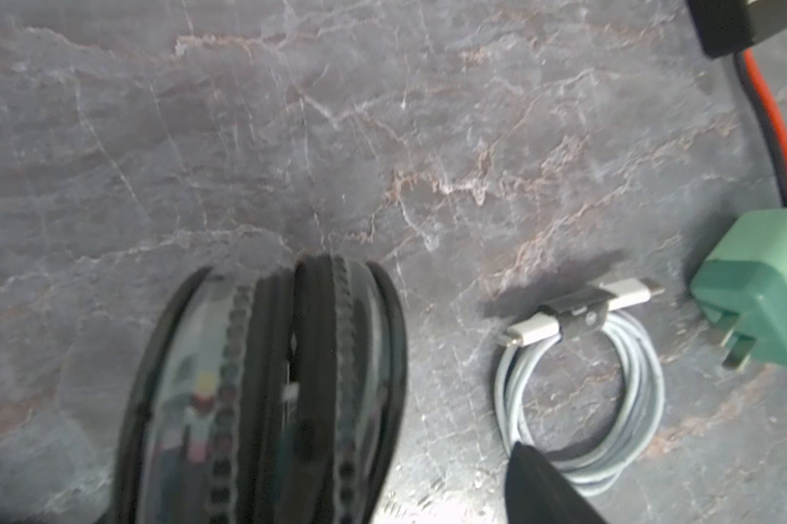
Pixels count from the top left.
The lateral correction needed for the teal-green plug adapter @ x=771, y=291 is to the right.
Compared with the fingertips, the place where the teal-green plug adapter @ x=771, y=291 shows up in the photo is higher.
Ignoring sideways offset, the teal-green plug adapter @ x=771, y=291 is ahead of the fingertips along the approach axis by 6.9 cm.
